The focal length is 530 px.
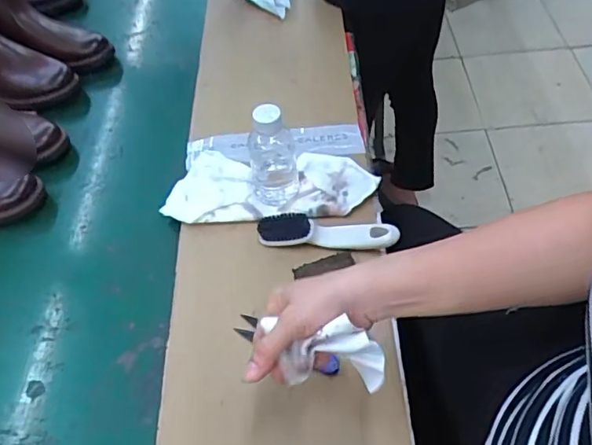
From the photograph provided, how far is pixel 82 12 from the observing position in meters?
1.083

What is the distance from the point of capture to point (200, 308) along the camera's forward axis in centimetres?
60.6

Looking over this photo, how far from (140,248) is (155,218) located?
0.045 metres

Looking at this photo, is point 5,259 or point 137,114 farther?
point 137,114

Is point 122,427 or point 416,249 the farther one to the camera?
point 122,427

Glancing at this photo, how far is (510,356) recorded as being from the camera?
49.0cm

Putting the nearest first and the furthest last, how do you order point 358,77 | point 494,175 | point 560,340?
1. point 560,340
2. point 358,77
3. point 494,175

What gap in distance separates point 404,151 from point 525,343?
94.4cm

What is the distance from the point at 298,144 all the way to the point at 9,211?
16.02 inches

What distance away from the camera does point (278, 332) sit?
0.419 m

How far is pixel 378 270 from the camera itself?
1.395 feet

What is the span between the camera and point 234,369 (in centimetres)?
55.7

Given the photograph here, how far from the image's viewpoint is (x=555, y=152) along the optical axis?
165.6 centimetres

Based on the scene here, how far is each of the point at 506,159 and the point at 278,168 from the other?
1.210 m

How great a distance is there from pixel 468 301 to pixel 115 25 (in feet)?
3.157

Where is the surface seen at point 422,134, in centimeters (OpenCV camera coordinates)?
(31.7, -22.2, 133.5)

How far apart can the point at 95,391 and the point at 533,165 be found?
147.0 cm

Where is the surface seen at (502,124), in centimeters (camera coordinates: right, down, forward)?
(66.1, -31.4, 170.5)

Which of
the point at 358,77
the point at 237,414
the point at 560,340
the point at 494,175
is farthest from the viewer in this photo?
the point at 494,175

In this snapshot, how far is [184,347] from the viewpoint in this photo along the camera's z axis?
579 millimetres

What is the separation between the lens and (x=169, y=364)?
56.8cm

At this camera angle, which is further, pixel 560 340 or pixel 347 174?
pixel 347 174

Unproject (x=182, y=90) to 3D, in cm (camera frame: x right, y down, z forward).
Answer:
(-19.7, -22.8, 92.2)
